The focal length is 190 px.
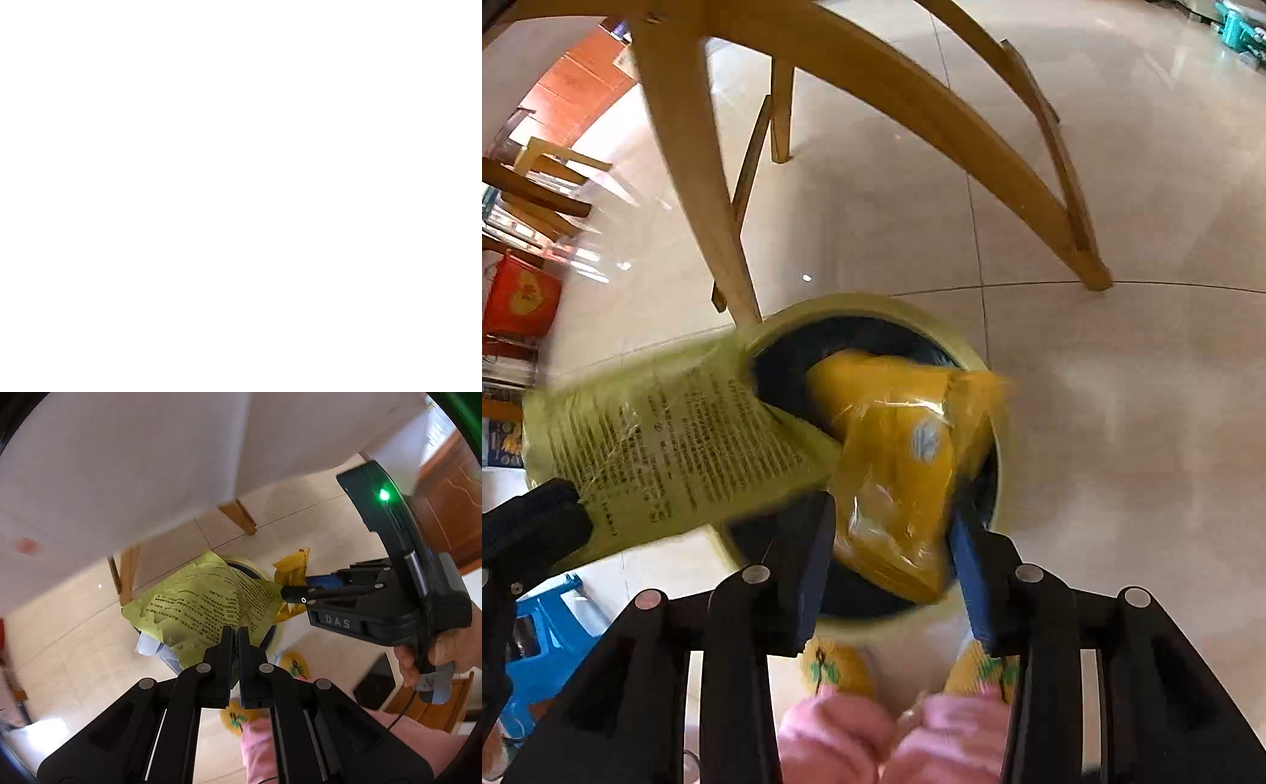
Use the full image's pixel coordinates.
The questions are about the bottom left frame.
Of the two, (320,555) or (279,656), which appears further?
(320,555)

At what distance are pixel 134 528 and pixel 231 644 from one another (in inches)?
3.51

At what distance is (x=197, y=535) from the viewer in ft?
2.13

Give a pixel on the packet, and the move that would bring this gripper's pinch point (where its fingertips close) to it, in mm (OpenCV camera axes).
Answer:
[294,573], offset (71, -46, 92)

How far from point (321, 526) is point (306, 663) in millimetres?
563

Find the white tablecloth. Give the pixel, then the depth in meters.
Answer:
(120, 467), 0.052 meters

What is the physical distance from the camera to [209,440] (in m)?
0.06

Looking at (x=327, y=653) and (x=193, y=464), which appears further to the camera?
(x=327, y=653)

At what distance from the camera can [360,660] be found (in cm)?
60.2

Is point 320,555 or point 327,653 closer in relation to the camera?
point 327,653

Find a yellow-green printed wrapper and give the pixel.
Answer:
[208,603]

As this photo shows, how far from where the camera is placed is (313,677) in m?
0.56

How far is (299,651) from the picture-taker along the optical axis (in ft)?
1.94

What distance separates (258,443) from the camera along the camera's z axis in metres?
0.08

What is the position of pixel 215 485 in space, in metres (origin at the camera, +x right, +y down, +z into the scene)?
(-0.013, -0.056, 0.097)

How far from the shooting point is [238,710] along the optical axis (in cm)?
47.1

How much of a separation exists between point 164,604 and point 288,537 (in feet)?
2.09

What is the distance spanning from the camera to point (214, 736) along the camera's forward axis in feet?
1.54

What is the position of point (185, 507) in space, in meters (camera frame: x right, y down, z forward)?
(-0.030, -0.044, 0.101)

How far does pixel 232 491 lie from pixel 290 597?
0.13 metres
